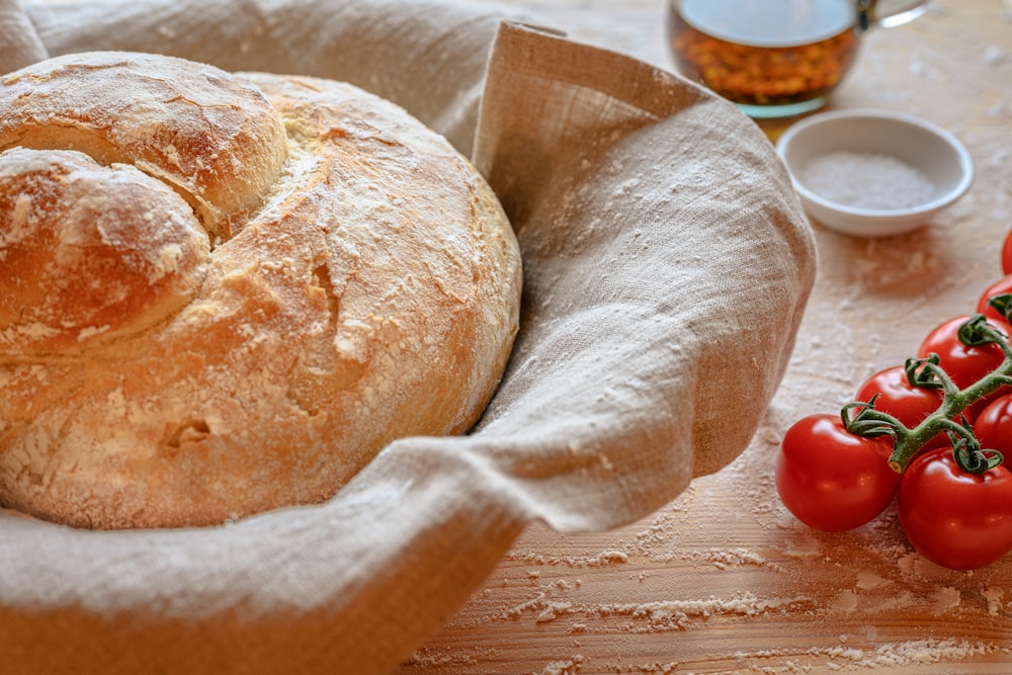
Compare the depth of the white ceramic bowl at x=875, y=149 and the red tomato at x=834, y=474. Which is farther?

the white ceramic bowl

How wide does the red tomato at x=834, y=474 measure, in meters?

roughly 0.041 m

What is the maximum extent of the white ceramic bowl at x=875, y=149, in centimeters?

roughly 8.3 cm

